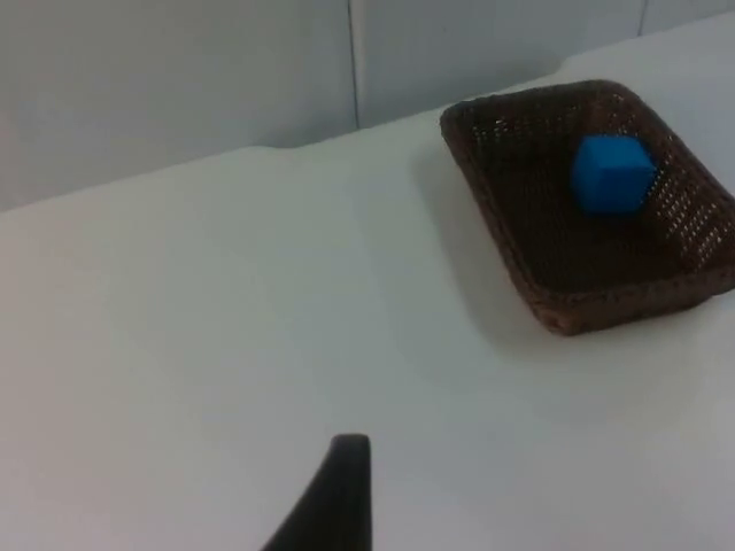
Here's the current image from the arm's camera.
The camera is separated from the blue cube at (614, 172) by 23.8 inches.
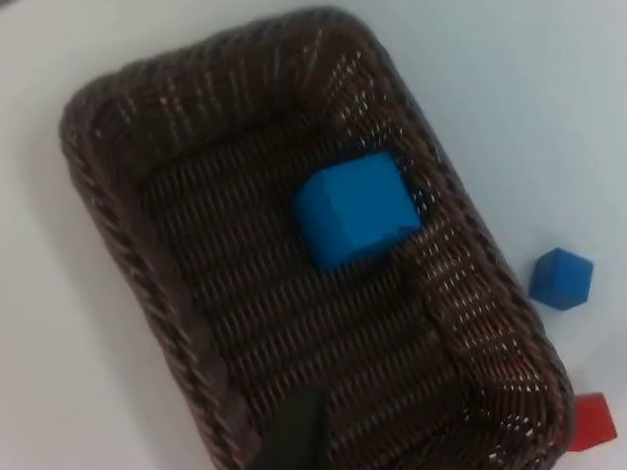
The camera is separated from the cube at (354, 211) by 15.5 inches.
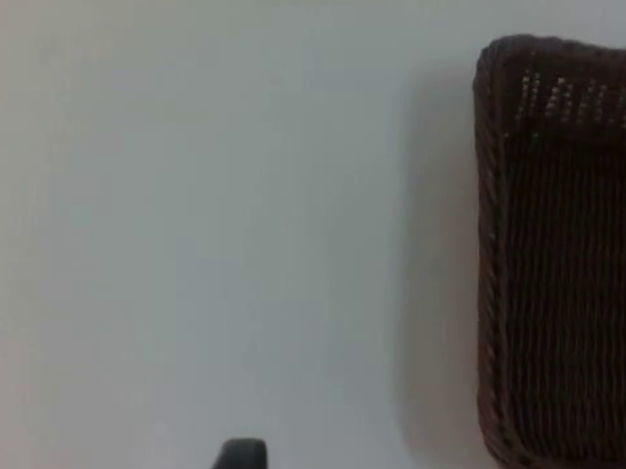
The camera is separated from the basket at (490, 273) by 17.5 inches.
